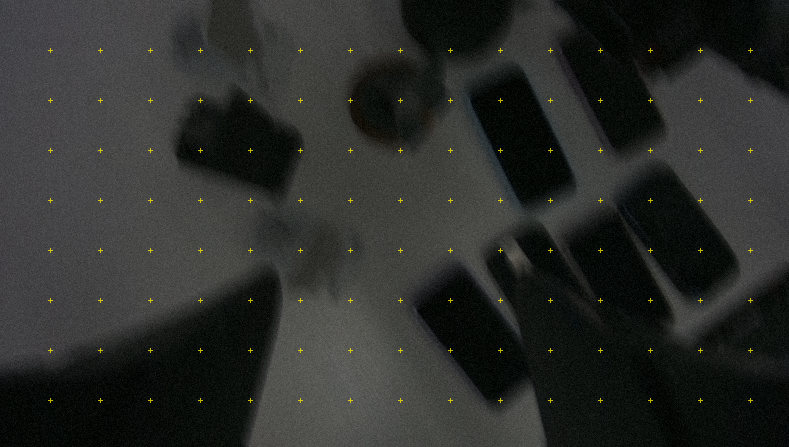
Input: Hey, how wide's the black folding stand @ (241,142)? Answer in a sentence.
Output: The true width of the black folding stand @ (241,142) is 2.7 in.
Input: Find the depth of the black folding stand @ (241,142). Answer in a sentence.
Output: The z-distance from the camera to the black folding stand @ (241,142) is 13.4 in.
